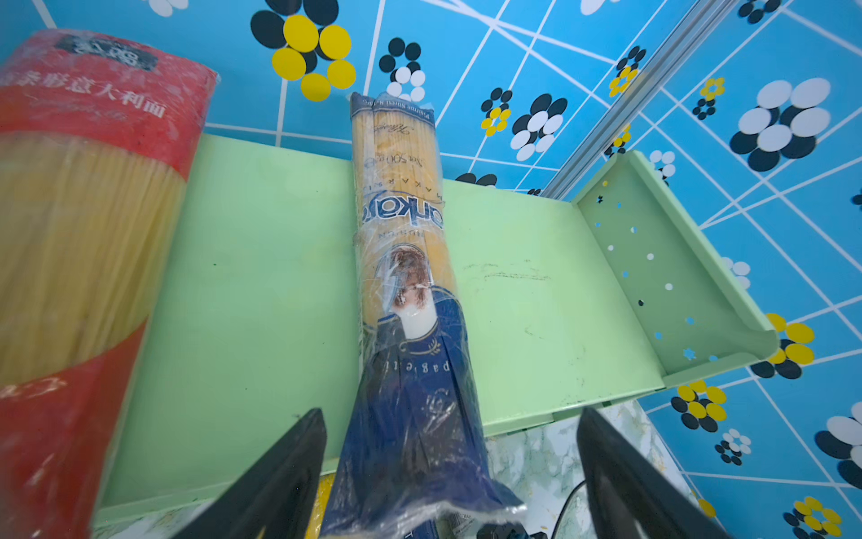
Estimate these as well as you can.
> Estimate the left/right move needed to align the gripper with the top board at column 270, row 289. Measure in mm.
97 millimetres left
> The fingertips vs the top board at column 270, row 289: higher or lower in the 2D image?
lower
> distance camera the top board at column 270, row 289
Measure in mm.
168 millimetres
